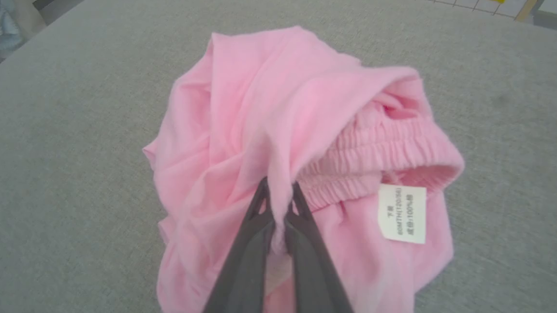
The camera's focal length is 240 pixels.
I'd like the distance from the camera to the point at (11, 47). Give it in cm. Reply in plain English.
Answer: The point at (11, 47) sits about 99.5 centimeters away.
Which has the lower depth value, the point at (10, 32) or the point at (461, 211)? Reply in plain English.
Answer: Closer: the point at (461, 211)
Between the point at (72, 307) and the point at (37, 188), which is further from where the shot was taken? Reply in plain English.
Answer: The point at (37, 188) is the farther one.
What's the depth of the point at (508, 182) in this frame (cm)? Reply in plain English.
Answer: Roughly 14.8 centimeters from the viewpoint.
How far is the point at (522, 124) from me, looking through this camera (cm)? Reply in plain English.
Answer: Somewhere near 16.8 centimeters.
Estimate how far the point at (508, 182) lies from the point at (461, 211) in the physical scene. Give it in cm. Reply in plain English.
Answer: Best guess: 3.8 centimeters.
